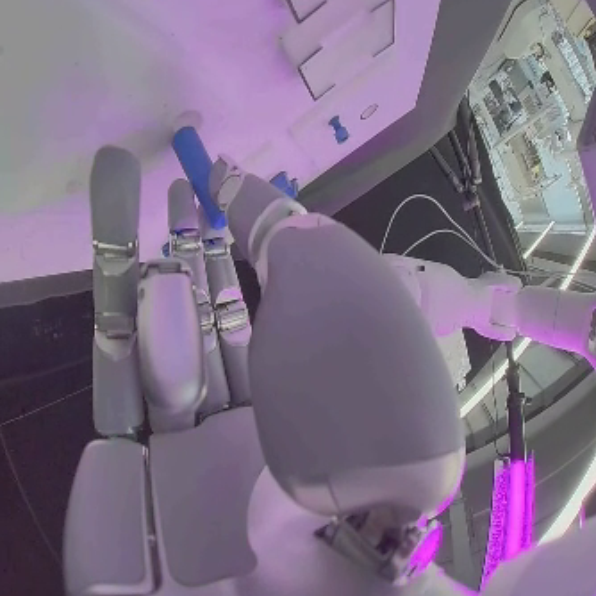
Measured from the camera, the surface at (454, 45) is 7in away.
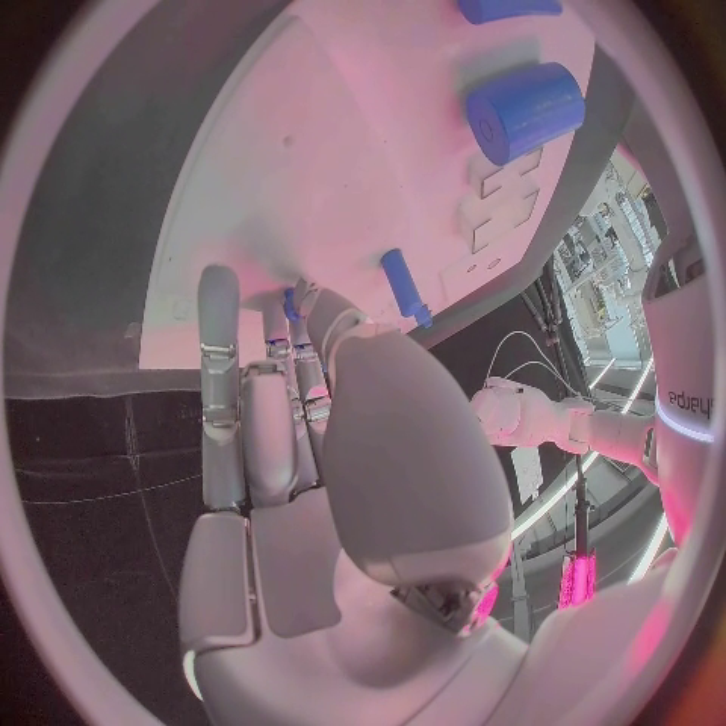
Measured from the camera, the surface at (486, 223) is 5in away.
